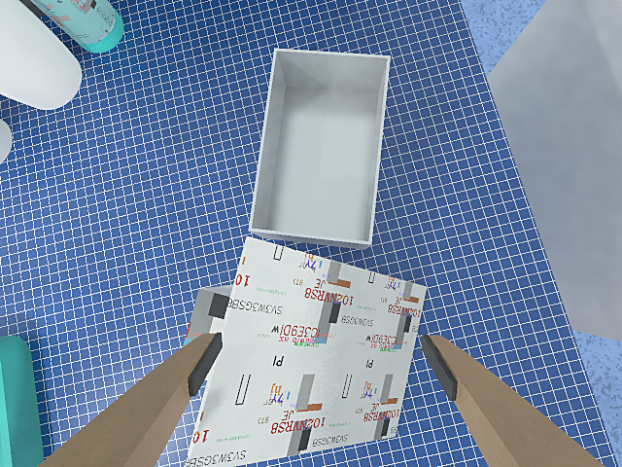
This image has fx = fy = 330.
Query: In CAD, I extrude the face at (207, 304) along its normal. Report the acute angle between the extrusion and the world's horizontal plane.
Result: 90 degrees
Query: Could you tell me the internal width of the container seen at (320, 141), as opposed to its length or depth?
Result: 3.8 inches
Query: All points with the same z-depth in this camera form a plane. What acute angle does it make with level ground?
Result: 8 degrees
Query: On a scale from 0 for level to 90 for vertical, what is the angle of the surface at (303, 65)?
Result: 90 degrees
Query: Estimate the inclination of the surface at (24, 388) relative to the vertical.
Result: 0 degrees
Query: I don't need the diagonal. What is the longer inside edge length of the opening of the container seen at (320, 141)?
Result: 6.2 inches
